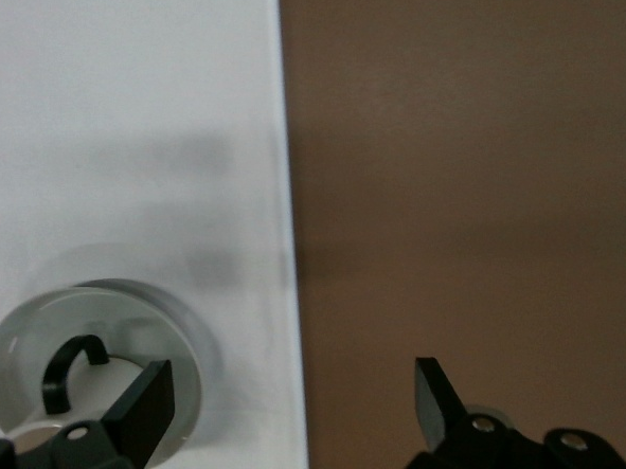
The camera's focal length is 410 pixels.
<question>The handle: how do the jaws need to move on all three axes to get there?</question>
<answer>17.8 centimetres left; 7.4 centimetres down; 11.9 centimetres forward</answer>
